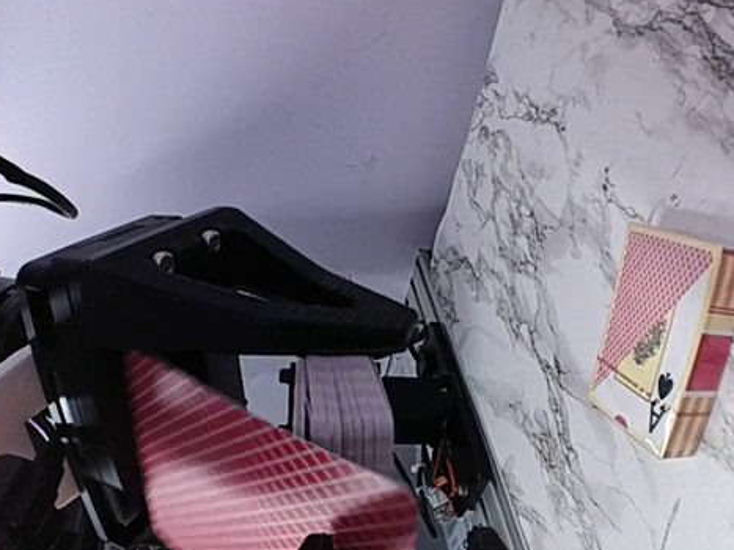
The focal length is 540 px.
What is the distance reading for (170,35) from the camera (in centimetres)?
47.2

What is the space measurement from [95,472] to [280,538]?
0.071m

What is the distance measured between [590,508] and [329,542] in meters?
0.232

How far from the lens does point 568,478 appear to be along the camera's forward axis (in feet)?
0.940

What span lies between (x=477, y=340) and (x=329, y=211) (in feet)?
0.799

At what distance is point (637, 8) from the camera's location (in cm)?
25.7

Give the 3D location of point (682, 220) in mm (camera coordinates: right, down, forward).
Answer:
(145, -25, 220)

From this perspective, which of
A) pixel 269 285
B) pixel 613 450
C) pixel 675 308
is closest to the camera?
pixel 269 285

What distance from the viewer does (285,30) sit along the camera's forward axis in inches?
19.14

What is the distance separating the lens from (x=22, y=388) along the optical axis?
13.0 centimetres

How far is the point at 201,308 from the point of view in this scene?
0.117 m

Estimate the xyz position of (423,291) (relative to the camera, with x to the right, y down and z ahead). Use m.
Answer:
(0.065, 0.019, 0.623)

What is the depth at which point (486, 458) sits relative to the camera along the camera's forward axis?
401 mm

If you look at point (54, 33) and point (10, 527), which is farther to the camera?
point (54, 33)

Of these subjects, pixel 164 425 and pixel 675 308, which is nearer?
pixel 164 425

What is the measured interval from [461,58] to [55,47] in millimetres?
418

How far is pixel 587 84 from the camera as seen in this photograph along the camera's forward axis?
0.311 m

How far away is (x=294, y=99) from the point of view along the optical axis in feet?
1.735

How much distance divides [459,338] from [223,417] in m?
0.403

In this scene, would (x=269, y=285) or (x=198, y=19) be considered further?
(x=198, y=19)

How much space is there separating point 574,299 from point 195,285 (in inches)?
9.83

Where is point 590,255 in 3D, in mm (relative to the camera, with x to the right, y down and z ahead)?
(130, -12, 298)

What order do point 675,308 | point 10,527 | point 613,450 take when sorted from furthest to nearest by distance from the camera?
point 613,450 → point 675,308 → point 10,527
